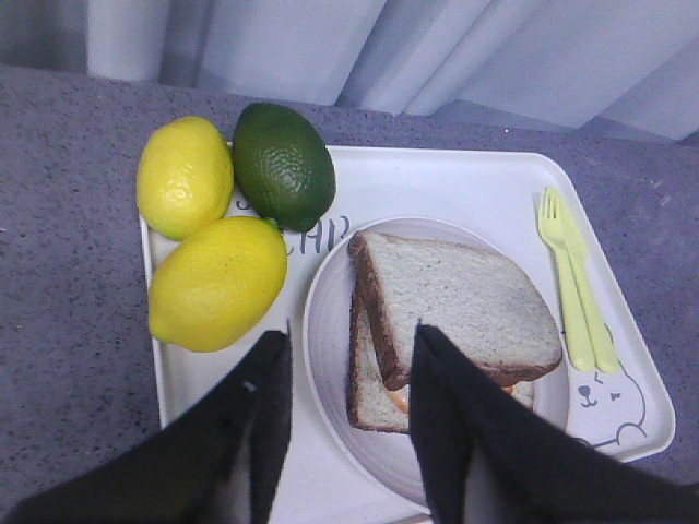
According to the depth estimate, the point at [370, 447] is 322mm from the camera.
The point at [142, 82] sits 370mm from the camera.
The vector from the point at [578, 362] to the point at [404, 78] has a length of 254mm.
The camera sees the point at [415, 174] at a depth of 433mm.
